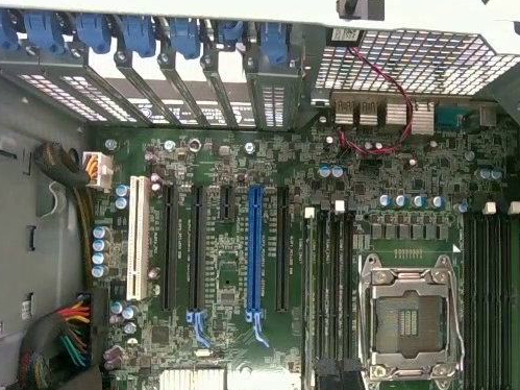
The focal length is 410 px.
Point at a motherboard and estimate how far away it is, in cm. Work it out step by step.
Location: (257, 254)
Endpoints: (109, 291), (517, 277)
Apparent size = √((517 - 109)² + (291 - 277)²) = 408 px
Actual size ≈ 30.6 cm
Distance from the camera = focal length · actual size / apparent size = 410 · 30.6 / 408 = 30.8 cm
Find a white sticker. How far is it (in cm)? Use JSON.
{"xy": [341, 33], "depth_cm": 17.4}
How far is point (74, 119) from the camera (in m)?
0.279
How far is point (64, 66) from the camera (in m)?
0.193
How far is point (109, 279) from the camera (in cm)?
29.3
